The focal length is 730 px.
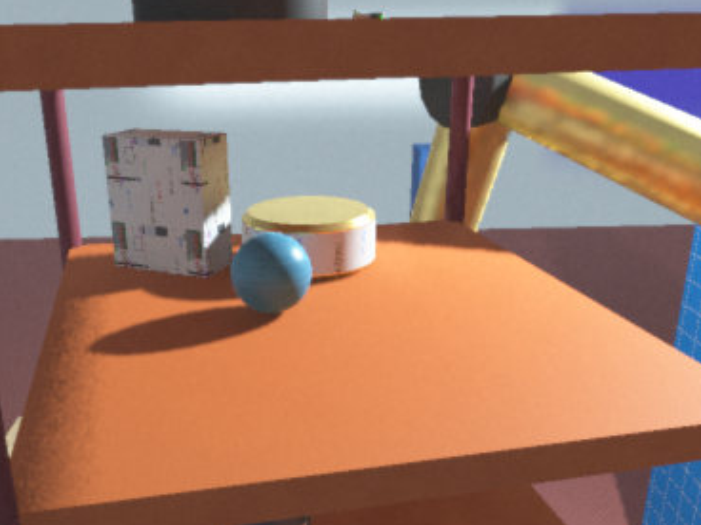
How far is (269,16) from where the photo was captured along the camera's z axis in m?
0.299

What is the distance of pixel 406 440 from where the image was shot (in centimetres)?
26.9

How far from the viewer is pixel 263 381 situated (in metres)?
0.312

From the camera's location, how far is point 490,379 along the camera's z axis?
318mm
